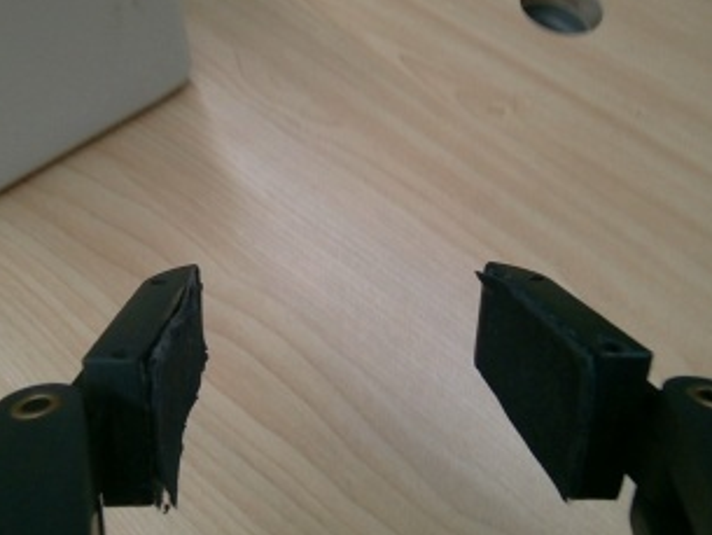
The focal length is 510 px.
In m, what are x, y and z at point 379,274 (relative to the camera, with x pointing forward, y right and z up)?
(0.231, 0.010, -0.003)

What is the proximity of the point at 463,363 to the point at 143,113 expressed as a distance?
0.657 ft

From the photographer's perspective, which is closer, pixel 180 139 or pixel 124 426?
pixel 124 426

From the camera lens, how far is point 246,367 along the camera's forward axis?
0.676 ft

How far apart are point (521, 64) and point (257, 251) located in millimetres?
187

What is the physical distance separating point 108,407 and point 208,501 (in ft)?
0.45

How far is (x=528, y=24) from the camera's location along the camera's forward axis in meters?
0.31

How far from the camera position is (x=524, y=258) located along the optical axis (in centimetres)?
24.3

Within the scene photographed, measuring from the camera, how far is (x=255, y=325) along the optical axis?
0.701ft

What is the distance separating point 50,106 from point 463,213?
0.640 feet

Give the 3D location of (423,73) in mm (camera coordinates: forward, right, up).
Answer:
(286, 37, 108)

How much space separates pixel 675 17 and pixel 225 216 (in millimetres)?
297

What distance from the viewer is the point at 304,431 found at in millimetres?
198

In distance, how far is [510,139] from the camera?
27.2 cm

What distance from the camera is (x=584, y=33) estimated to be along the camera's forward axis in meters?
0.31

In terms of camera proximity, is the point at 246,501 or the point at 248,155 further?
the point at 248,155

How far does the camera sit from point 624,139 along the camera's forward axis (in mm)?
279

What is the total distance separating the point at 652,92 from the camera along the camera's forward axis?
296 millimetres

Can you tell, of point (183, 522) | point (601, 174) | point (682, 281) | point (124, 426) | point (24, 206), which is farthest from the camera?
point (601, 174)

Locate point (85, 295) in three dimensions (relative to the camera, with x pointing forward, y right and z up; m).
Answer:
(0.211, -0.119, -0.012)

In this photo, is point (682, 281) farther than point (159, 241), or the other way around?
point (682, 281)

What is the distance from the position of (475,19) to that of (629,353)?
287mm

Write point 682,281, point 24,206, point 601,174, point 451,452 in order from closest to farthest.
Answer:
point 451,452 < point 24,206 < point 682,281 < point 601,174
